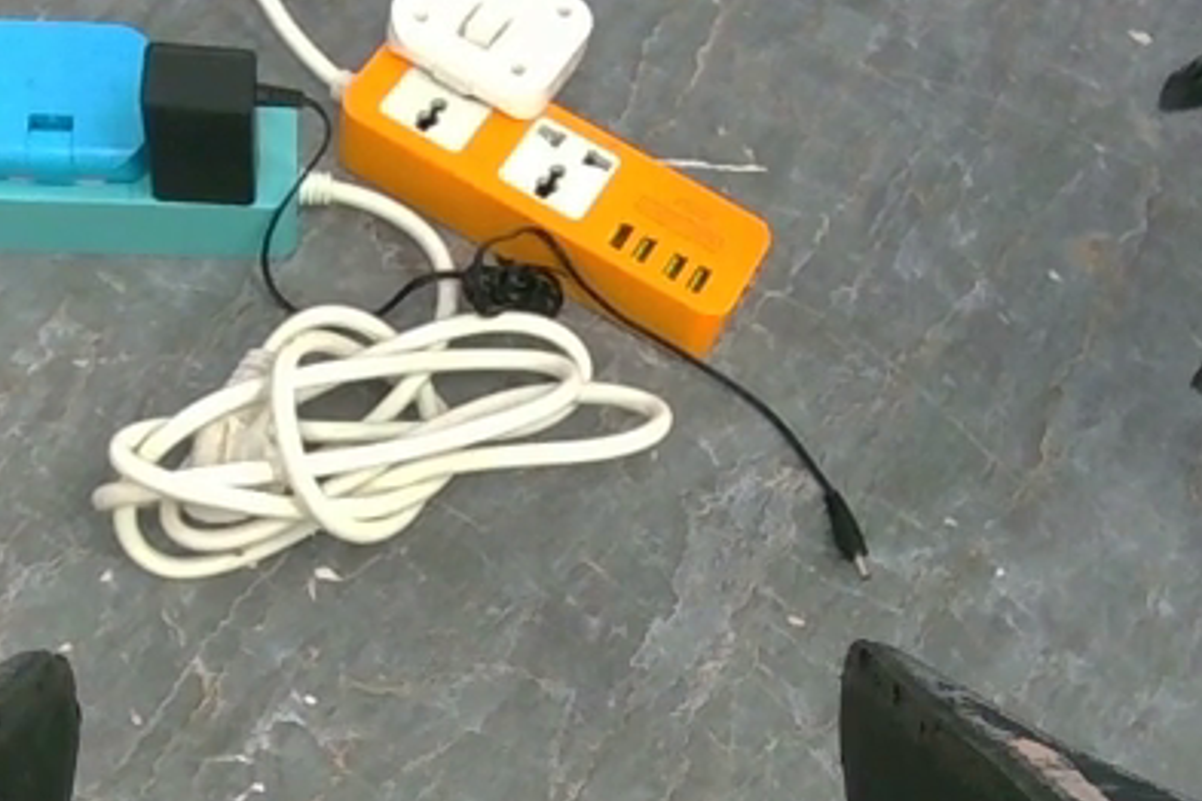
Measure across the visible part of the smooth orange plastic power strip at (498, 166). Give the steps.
Physical span ≈ 15.8 cm
Opposite edges: (347, 89), (742, 290)
Span in pixels = √((742 - 347)² + (290 - 89)²) = 443 px
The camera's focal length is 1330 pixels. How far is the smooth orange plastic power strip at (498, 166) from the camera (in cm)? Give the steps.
Distance = focal length · physical span / span in pixels = 1330 · 15.8 / 443 = 47.4 cm
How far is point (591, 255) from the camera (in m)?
0.460
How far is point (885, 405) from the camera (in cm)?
48.6
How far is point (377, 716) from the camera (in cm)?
41.8
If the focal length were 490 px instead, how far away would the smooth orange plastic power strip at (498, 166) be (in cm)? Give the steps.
Distance = focal length · physical span / span in pixels = 490 · 15.8 / 443 = 17.5 cm
